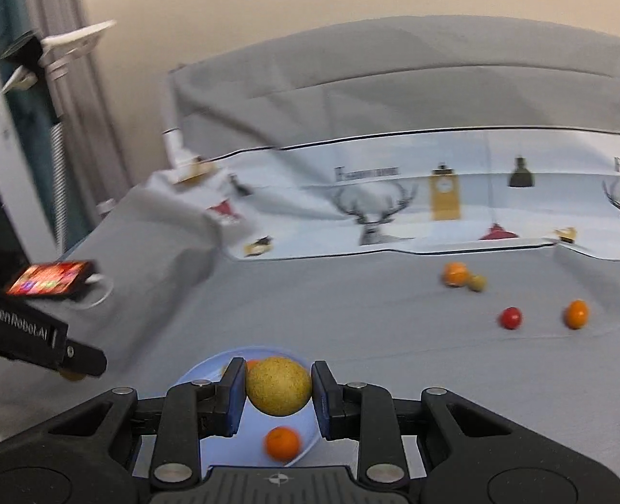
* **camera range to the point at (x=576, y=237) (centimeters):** 53.5
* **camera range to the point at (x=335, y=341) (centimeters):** 48.1
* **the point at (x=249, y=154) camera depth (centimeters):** 74.2
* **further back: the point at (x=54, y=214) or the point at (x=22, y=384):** point at (x=54, y=214)
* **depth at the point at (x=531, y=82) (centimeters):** 55.0
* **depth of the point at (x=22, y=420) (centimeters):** 26.6
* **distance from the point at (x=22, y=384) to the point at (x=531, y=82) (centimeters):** 93.4
